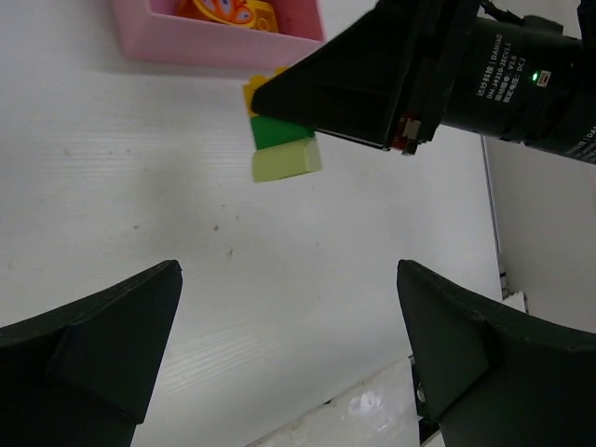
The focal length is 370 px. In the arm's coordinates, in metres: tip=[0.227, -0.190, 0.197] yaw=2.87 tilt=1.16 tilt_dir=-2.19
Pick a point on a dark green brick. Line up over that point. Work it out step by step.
Dark green brick: at (272, 132)
Where the gripper would land: (151, 276)
Offset right in the picture ≈ 0.025 m
Offset up in the picture ≈ 0.083 m
Picture right, in the arm's axes = (cos(yaw), sin(yaw)) = (cos(2.87), sin(2.87)) = (-0.963, 0.268)
Picture up, in the arm's axes = (-sin(yaw), cos(yaw)) = (-0.268, -0.963)
Move = offset right * picture right + offset up * picture up = 0.025 * (-0.963, 0.268) + 0.083 * (-0.268, -0.963) = (-0.046, -0.073) m
Target = tip + move = (0.227, -0.190) + (-0.046, -0.073) = (0.181, -0.263) m
Length of the move = sqrt((-0.046)^2 + (-0.073)^2) = 0.086 m
Lined up before moving (within 0.02 m)? 0.086 >= 0.02, so no
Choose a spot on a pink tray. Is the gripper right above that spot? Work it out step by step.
Pink tray: at (158, 36)
Where the gripper would land: (151, 276)
Offset right in the picture ≈ -0.019 m
Offset up in the picture ≈ 0.180 m
Picture right, in the arm's axes = (cos(yaw), sin(yaw)) = (cos(2.87), sin(2.87)) = (-0.963, 0.268)
Picture up, in the arm's axes = (-sin(yaw), cos(yaw)) = (-0.268, -0.963)
Move = offset right * picture right + offset up * picture up = -0.019 * (-0.963, 0.268) + 0.180 * (-0.268, -0.963) = (-0.030, -0.178) m
Target = tip + move = (0.227, -0.190) + (-0.030, -0.178) = (0.197, -0.368) m
Length of the move = sqrt((-0.030)^2 + (-0.178)^2) = 0.181 m
Lined up (within 0.02 m)? 0.181 >= 0.02, so no
